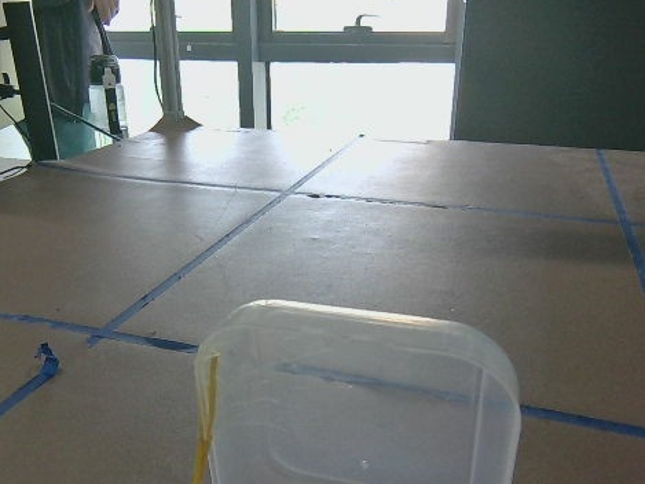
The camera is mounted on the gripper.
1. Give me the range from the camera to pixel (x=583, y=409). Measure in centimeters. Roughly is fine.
40 cm or so.
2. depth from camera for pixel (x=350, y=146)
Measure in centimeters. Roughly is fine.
About 112 cm from the camera.
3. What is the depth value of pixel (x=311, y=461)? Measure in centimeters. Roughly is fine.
Roughly 24 cm.
